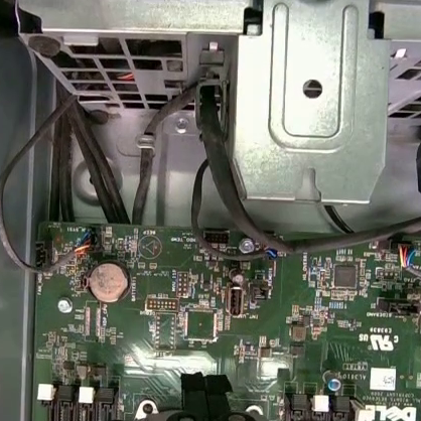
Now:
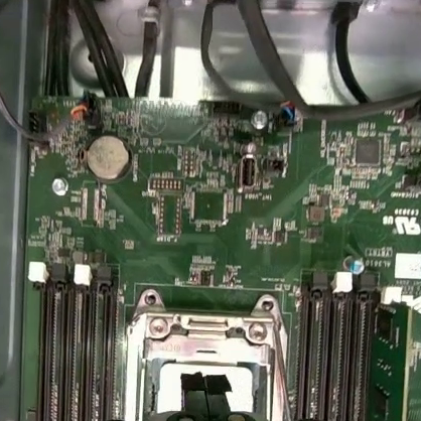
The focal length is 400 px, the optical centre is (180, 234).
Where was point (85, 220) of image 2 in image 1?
[88, 336]
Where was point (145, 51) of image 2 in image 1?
[142, 175]
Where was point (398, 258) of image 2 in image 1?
[373, 371]
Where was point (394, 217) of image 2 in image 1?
[369, 334]
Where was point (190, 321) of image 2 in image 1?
out of view
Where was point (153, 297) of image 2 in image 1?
[150, 406]
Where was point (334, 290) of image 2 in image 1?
[313, 408]
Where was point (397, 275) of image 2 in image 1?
[372, 387]
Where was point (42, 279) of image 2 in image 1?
[50, 398]
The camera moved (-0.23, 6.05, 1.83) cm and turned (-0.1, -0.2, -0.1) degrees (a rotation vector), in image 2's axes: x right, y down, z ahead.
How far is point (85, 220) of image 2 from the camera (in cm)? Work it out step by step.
Same point in image 1: (88, 336)
Lens distortion: small
With the camera's turn undone = (88, 336) rotated by (0.1, 0.2, 0.1) degrees = (89, 335)
Parallax in y = 335 − 220 = 115 px
Pixels from centre = 335 − 234 = 101 px
Depth = (focal length × move down − pixels from centre × move ahead) ÷ parallax = (400 × 6.05 − 101 × 1.83) ÷ 115 = (2420 − 184.83) ÷ 115 = 2235.17 ÷ 115 = 19.4 cm
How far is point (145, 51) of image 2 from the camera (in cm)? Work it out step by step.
Same point in image 1: (142, 175)
Lens distortion: small
With the camera's turn undone = (142, 175) rotated by (0.1, 0.2, 0.1) degrees = (144, 174)
Parallax in y = 174 − 51 = 123 px
Pixels from centre = 174 − 234 = -60 px
Depth = (focal length × move down − pixels from centre × move ahead) ÷ parallax = (400 × 6.05 − (-60) × 1.83) ÷ 123 = (2420 − (-109.8)) ÷ 123 = 2529.8 ÷ 123 = 20.6 cm
